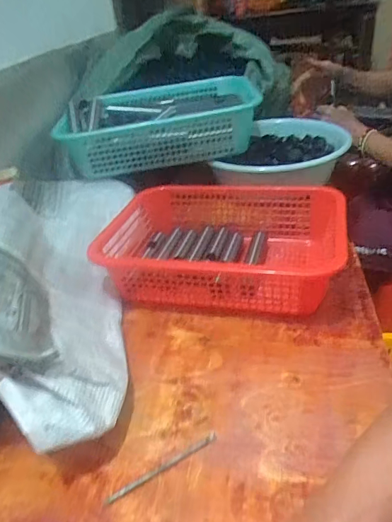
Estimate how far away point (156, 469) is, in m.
0.386
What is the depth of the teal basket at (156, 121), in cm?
80.7
